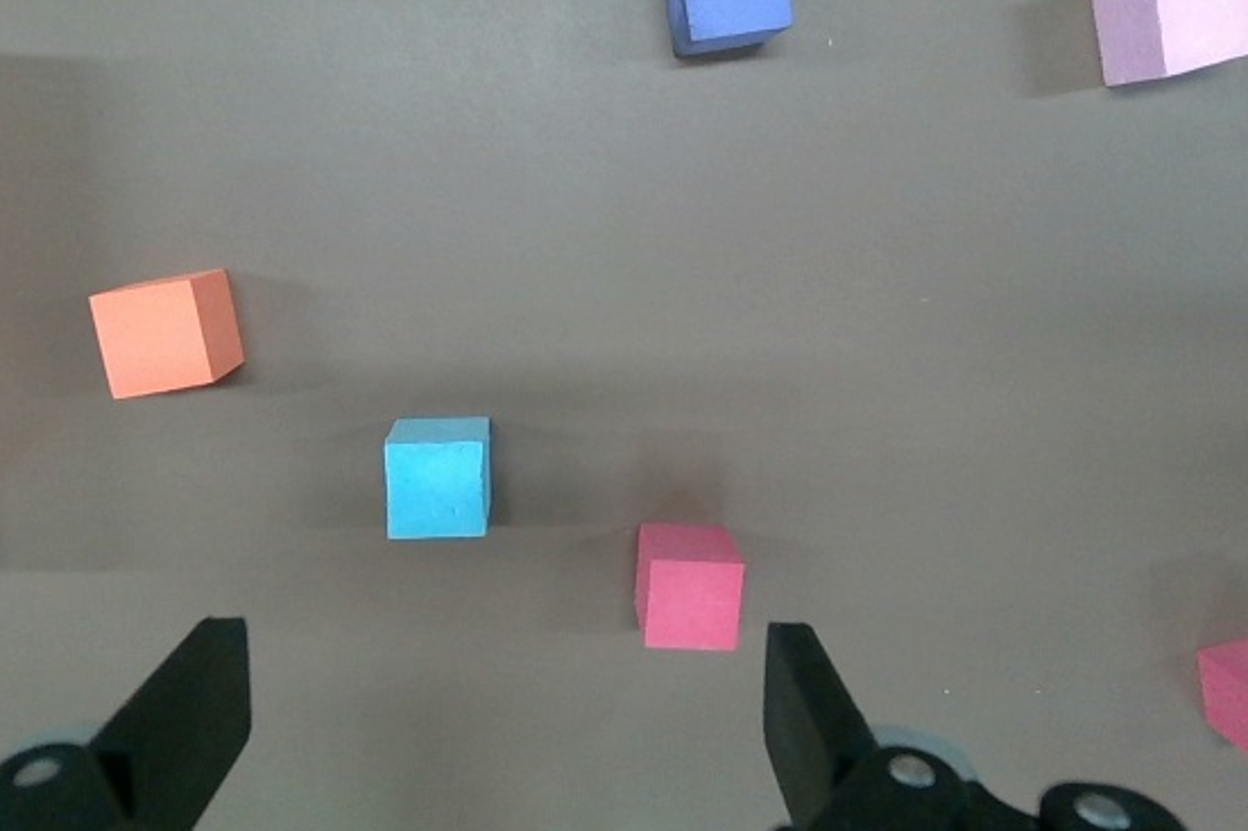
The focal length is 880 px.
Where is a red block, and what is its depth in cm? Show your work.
Location: (694, 585)
Endpoints: (687, 648), (692, 524)
Size in the image = sqrt((692 - 687)^2 + (648 - 524)^2) = 124 px
Real size: about 8.0 cm
Depth = focal length * real size / size in the image = 880 * 8.0 / 124 = 56.8 cm
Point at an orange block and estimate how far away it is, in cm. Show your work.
Location: (166, 336)
Endpoints: (157, 279), (180, 390)
Size in the image = sqrt((180 - 157)^2 + (390 - 279)^2) = 113 px
Real size: about 6.6 cm
Depth = focal length * real size / size in the image = 880 * 6.6 / 113 = 51.4 cm
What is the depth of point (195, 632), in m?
0.15
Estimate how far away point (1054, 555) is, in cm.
61.3
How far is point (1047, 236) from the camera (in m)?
0.58
